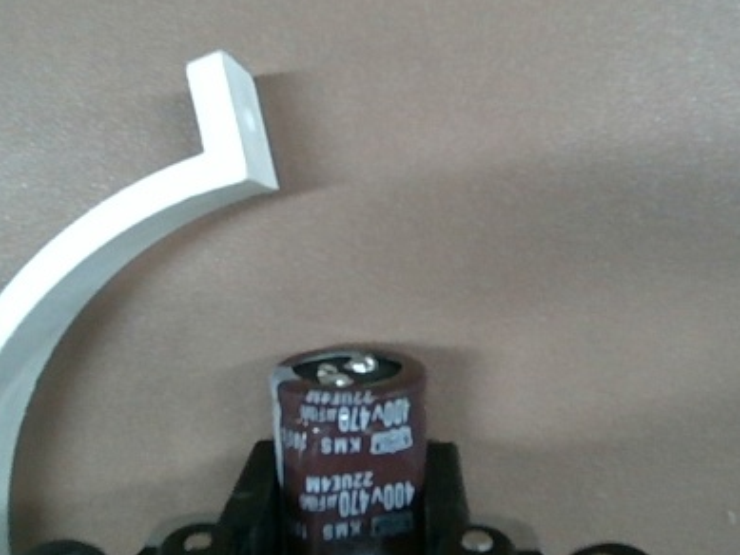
### The spot at pixel <307, 114> vs the dark brown capacitor near <347, 440>: is the first one nearer the camera?
nope

### What's the z-distance of the spot at pixel <259, 339> from the camera? Tell me briefly.
The camera is 16.3 cm from the spot at pixel <259, 339>.

### Let me know the depth of the spot at pixel <194, 154>. Tell me briefly.
The camera is 16.0 cm from the spot at pixel <194, 154>.

### From where this photo was taken, how far away is the spot at pixel <214, 495>? Tell me briefly.
Its depth is about 16.7 cm.

### Depth to the spot at pixel <333, 536>, please. Tell me briefly.
Roughly 13.5 cm.

### What distance separates the spot at pixel <427, 267> from the camera? Tell me briefly.
The depth is 16.0 cm.

### Work out how far the spot at pixel <377, 162> is from the camera's viewpoint. Tell me briefly.
Close to 15.8 cm.

### What is the distance between the dark brown capacitor near <347, 440> and the spot at pixel <194, 154>, measured point to point? Tell me briefly.
Looks like 7.0 cm.

